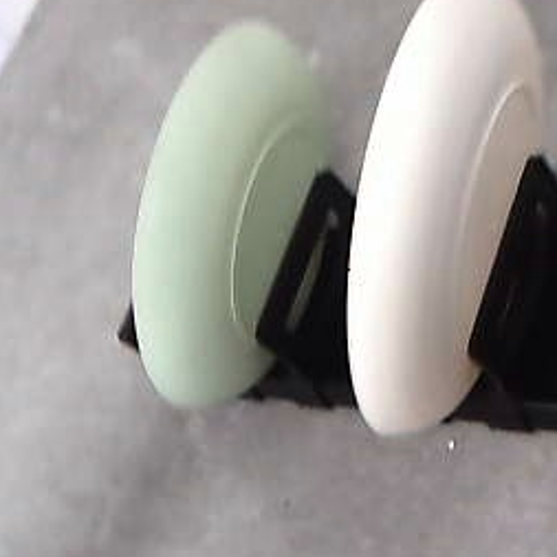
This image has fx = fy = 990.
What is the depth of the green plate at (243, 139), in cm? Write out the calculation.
Real span ≈ 18.5 cm
Opposite edges: (171, 401), (276, 30)
Span in the image = √((276 - 171)² + (401 - 30)²) = 386 px
Distance = focal length × real span / span in the image = 990 × 18.5 / 386 = 47.4 cm
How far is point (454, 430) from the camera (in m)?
0.52
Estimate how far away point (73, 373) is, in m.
0.71
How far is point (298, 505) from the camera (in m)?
0.55
